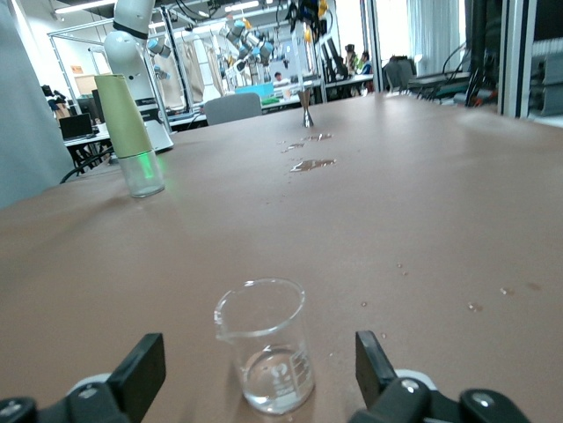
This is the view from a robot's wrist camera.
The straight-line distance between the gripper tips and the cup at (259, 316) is 4 centimetres.
